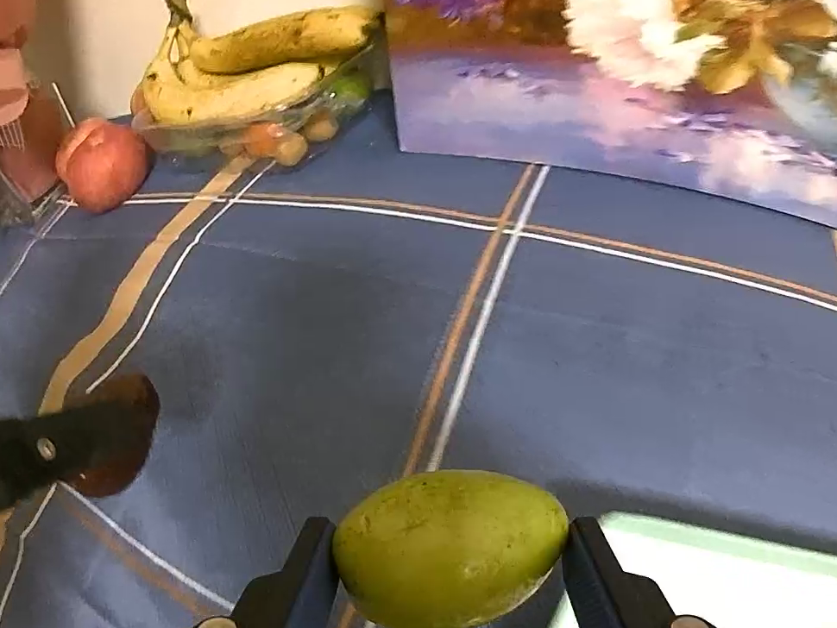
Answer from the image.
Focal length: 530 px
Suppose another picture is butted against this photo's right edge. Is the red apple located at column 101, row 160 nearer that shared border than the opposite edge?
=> no
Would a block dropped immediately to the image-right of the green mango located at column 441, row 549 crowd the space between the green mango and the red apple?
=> no
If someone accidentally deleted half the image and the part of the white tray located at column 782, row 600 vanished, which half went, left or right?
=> right
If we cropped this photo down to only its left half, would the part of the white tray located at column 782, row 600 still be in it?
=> no
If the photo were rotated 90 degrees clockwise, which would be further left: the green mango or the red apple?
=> the green mango
